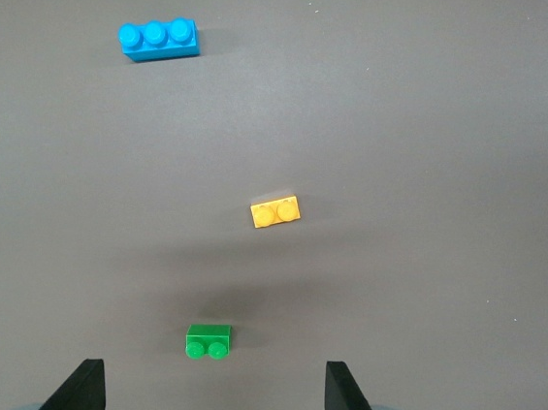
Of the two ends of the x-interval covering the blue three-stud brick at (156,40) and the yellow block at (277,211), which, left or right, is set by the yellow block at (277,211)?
Right
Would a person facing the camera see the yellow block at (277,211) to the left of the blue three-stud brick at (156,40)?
Yes
